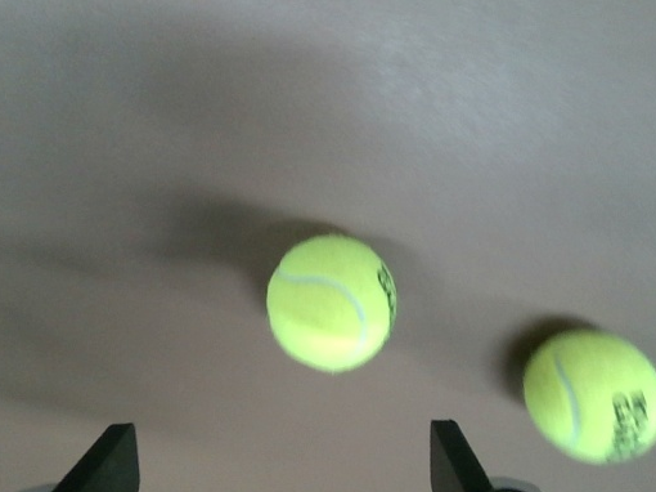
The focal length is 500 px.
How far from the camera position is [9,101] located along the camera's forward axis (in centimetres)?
26.1

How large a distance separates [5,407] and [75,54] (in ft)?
0.769

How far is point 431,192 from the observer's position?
0.278 m

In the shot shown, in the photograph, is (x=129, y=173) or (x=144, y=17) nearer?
(x=144, y=17)

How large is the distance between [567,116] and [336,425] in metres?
0.232

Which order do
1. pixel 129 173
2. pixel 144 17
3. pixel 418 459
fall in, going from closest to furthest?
1. pixel 144 17
2. pixel 129 173
3. pixel 418 459

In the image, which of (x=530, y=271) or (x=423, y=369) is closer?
(x=530, y=271)

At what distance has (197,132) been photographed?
0.267 meters

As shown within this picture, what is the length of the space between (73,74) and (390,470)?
31.2 centimetres

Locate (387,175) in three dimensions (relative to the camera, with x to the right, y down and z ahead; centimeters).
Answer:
(3.3, -3.8, 27.4)

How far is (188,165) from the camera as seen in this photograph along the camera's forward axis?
10.73 inches

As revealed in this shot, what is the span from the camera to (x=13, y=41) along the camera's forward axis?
252 millimetres

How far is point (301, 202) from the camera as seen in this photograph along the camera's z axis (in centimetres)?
28.0

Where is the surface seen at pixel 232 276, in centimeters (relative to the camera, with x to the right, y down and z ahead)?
(-5.7, 1.8, 29.4)

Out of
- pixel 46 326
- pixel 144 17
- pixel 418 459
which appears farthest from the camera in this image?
pixel 418 459

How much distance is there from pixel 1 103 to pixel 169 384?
7.46 inches

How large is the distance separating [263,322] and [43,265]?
136mm

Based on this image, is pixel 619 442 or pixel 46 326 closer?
pixel 619 442

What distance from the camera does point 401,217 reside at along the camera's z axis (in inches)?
11.11

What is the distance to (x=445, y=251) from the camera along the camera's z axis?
0.289 metres

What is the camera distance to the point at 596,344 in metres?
0.265

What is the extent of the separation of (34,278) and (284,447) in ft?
0.631

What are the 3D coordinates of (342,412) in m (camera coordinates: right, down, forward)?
(0.009, 0.109, 0.325)
